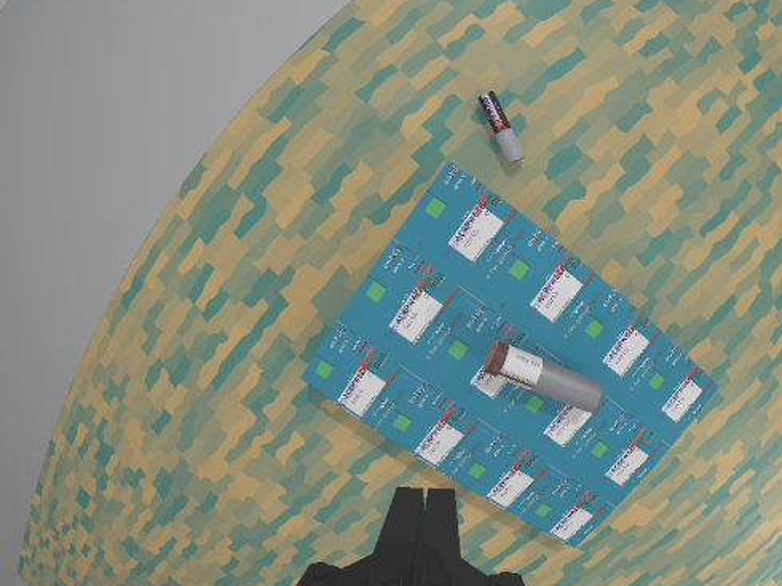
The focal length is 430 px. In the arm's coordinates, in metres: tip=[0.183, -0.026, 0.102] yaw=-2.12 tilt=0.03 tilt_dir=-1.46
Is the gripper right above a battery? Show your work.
Battery: at (541, 377)
Spot straight below the gripper: (438, 377)
Gap right in the image ≈ 0.055 m
Gap up in the image ≈ 0.006 m
Image right, in the arm's axes = (cos(yaw), sin(yaw)) = (cos(-2.12), sin(-2.12)) = (-0.522, -0.853)
Image up, in the arm's axes = (-sin(yaw), cos(yaw)) = (0.853, -0.522)
Move = gap right × image right + gap up × image up = 0.055 × (-0.522, -0.853) + 0.006 × (0.853, -0.522) = (-0.024, -0.050) m
Target = tip + move = (0.183, -0.026) + (-0.024, -0.050) = (0.159, -0.076) m
Length of the move = √((-0.024)² + (-0.050)²) = 0.055 m
Lined up (within 0.02 m)? 0.055 ≥ 0.02, so no
